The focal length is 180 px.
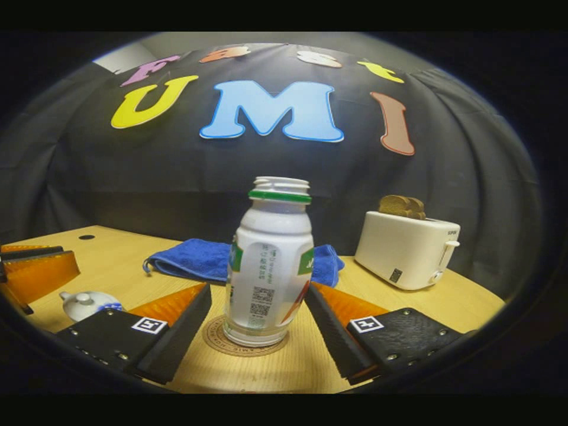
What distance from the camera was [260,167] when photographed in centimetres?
43.9

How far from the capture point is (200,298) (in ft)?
0.342

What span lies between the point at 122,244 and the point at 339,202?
0.633 metres

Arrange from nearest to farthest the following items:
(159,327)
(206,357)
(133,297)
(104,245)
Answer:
(159,327) → (206,357) → (133,297) → (104,245)

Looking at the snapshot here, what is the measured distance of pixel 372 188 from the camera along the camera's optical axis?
0.459 metres

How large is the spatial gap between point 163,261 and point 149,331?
268 mm

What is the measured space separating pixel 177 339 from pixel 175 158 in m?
0.522

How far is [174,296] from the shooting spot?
0.096 meters

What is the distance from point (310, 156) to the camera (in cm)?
43.8

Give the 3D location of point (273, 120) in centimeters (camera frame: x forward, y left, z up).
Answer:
(41.5, 1.4, 27.9)

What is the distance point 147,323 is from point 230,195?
424mm

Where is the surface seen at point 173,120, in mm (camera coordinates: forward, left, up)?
(400, 318, 344)

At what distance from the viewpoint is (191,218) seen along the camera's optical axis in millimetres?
463

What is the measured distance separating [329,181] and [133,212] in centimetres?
64.2

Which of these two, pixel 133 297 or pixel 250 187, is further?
pixel 250 187

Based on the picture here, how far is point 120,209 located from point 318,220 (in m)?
0.690

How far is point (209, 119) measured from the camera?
407 mm

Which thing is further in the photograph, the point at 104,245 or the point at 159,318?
the point at 104,245

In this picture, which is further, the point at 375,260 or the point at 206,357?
the point at 375,260

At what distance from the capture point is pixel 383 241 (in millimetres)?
338

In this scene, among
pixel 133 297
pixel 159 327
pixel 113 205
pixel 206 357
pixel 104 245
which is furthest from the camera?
pixel 113 205

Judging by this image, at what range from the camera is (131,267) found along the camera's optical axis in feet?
0.806

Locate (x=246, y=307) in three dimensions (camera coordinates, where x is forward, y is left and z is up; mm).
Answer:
(114, 25, -80)
